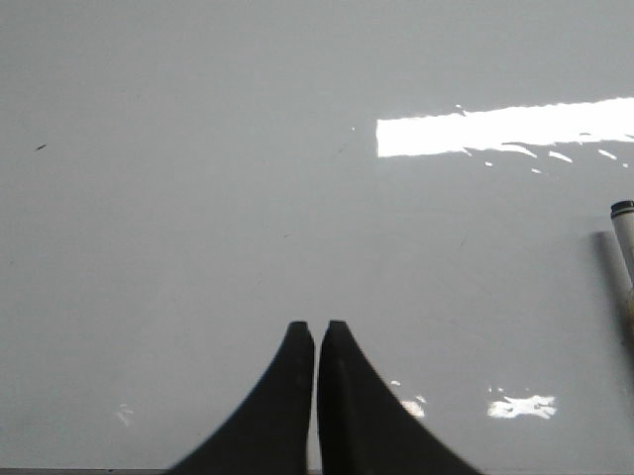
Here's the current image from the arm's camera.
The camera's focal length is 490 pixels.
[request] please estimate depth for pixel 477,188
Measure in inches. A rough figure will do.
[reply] 13 inches
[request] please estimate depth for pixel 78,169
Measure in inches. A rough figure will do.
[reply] 14 inches
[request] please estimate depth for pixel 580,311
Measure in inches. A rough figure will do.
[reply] 11 inches
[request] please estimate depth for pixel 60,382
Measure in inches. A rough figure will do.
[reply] 11 inches
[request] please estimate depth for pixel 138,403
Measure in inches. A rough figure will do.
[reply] 11 inches
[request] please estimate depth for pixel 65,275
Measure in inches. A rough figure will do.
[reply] 12 inches
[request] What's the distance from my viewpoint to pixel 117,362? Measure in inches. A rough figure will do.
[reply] 12 inches
